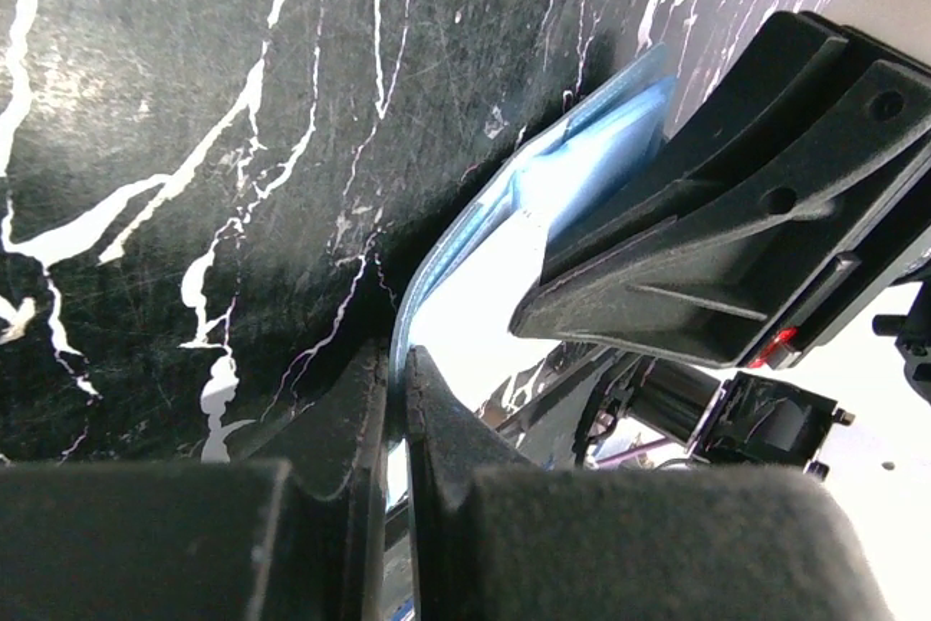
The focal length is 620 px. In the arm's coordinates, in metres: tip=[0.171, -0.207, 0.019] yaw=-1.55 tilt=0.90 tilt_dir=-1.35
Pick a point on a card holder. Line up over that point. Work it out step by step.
Card holder: at (584, 161)
Spot straight below the gripper: (366, 338)
Gap right in the image ~ 0.086 m
Gap up in the image ~ 0.015 m
Image right, in the arm's axes = (cos(yaw), sin(yaw)) = (cos(-1.55), sin(-1.55)) = (0.021, -1.000)
Image up, in the arm's axes = (-sin(yaw), cos(yaw)) = (1.000, 0.021)
Move = gap right * image right + gap up * image up = 0.086 * (0.021, -1.000) + 0.015 * (1.000, 0.021) = (0.017, -0.086) m
Target = tip + move = (0.171, -0.207) + (0.017, -0.086) = (0.188, -0.293) m
Length of the move = sqrt(0.017**2 + (-0.086)**2) = 0.088 m
Lined up already (within 0.02 m)? 0.088 >= 0.02, so no
